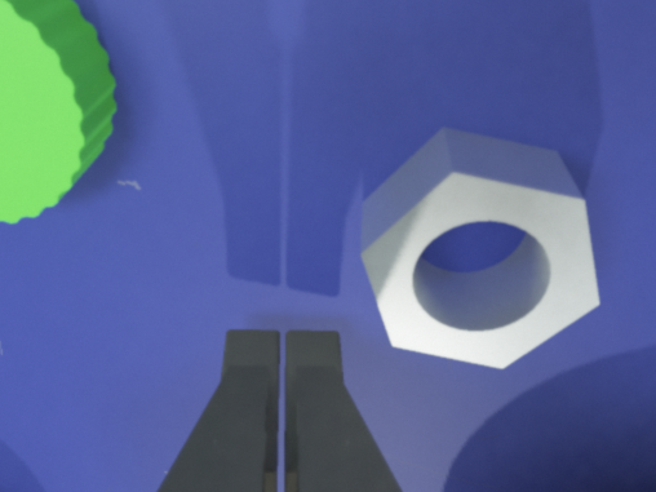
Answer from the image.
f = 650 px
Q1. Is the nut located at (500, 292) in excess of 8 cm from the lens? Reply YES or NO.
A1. YES.

